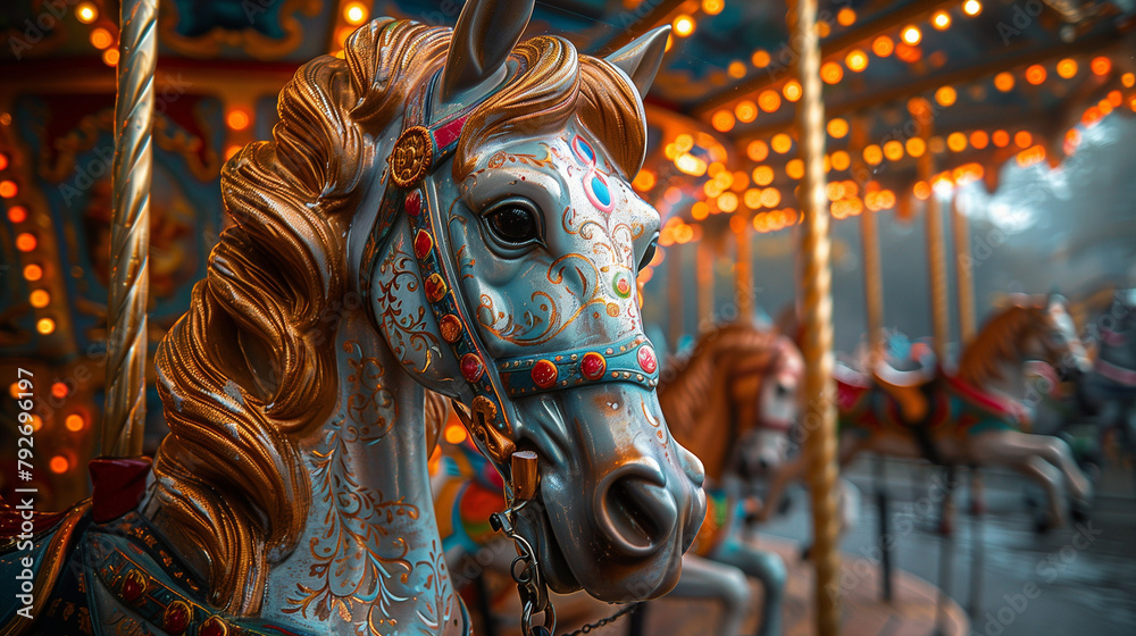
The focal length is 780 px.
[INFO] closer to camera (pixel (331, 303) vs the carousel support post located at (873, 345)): Pixel (331, 303)
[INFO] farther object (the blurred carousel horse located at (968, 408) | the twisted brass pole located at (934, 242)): The twisted brass pole
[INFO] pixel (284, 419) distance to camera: 0.86m
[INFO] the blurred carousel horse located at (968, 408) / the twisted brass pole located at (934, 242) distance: 0.88m
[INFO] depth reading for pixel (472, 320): 0.82m
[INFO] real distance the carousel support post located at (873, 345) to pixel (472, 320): 3.02m
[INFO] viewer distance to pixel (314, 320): 0.87m
